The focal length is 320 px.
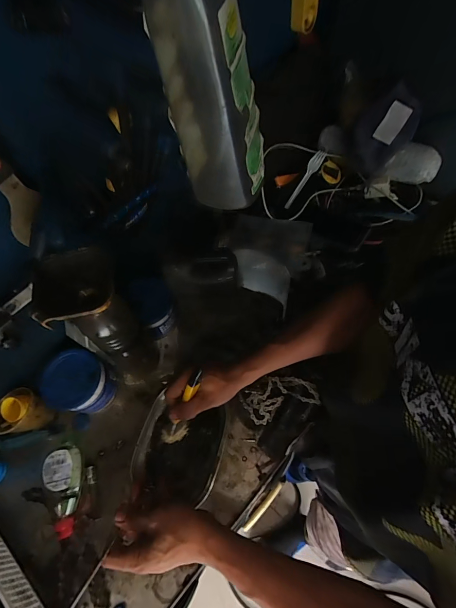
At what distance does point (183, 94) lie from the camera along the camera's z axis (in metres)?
0.226

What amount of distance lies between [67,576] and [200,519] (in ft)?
0.955

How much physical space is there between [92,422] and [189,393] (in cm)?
26.0

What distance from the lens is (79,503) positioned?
56.4 cm

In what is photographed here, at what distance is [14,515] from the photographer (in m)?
0.566

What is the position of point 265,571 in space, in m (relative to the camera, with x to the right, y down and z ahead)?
(0.041, 0.297, 0.357)

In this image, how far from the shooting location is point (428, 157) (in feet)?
2.059

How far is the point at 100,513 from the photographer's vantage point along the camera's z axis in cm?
55.0

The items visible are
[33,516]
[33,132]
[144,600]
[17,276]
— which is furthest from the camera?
[33,516]

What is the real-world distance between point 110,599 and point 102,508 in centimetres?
12.4

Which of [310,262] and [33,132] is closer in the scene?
[33,132]

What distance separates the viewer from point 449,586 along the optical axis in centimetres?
25.9

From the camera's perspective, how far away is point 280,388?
1.966ft

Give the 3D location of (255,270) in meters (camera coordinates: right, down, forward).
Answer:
(0.054, -0.065, 0.633)

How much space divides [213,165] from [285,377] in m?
0.432

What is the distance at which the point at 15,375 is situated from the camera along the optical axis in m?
0.549

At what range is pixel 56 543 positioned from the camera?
53.8 cm

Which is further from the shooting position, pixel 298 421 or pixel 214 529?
pixel 298 421

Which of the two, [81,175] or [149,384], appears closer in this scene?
[81,175]

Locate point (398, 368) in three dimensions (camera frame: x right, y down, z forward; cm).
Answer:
(15.9, 6.0, 30.0)

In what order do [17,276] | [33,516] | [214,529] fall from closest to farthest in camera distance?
[214,529] < [17,276] < [33,516]

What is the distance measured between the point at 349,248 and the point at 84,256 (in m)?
0.493

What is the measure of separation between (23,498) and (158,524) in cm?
35.0
